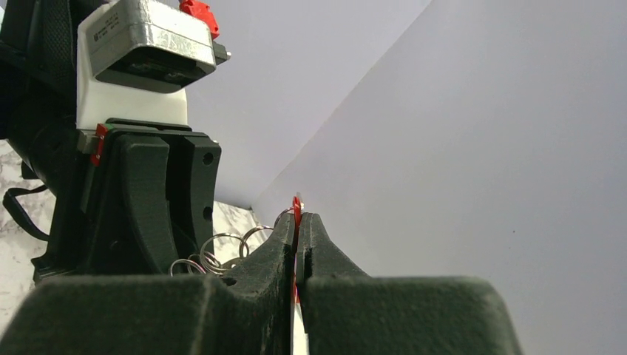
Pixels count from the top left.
Is the camera closer to the spot at pixel (497, 139) than to the spot at pixel (584, 168)? Return a boolean. -> false
Work out how far the spot at pixel (547, 199) is from the camera's viewpoint. -> 0.563m
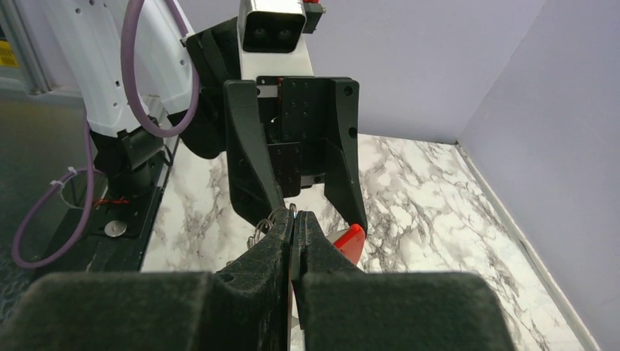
Is the camera closer to the spot at pixel (234, 238) than to the spot at pixel (262, 15)? Return a boolean. -> false
Work out how far the spot at pixel (251, 161) is from the camera's viewpoint. -> 0.209m
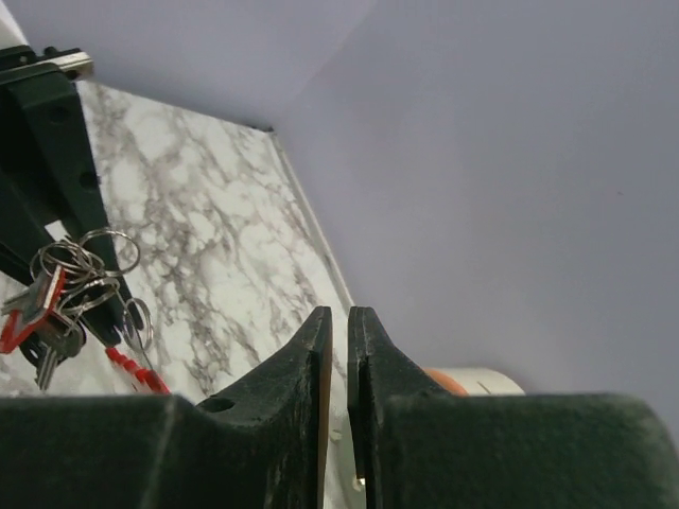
Is the camera closer to the spot at pixel (515, 297) than to the spot at pixel (640, 77)? Return a boolean. -> false
Work out how far the spot at pixel (341, 419) is from the camera's viewpoint. -> 0.717m
